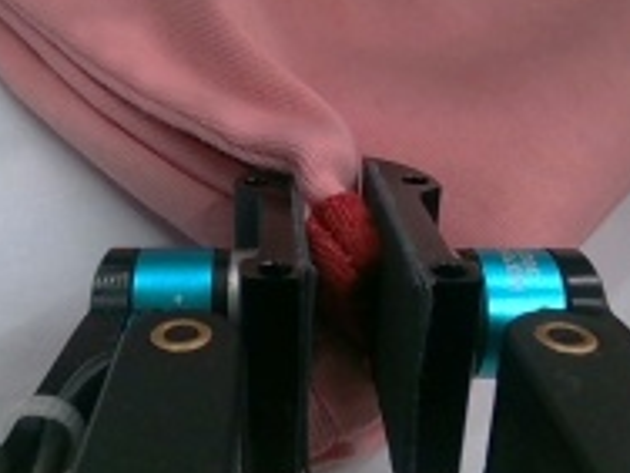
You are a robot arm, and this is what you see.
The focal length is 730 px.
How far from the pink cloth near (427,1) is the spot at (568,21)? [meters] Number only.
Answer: 0.036
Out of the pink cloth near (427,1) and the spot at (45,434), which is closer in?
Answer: spot at (45,434)
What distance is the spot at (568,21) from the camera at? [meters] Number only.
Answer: 0.177
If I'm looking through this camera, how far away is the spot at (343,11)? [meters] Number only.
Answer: 0.156
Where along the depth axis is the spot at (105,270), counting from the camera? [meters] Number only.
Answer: 0.079
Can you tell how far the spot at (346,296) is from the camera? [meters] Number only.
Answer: 0.094
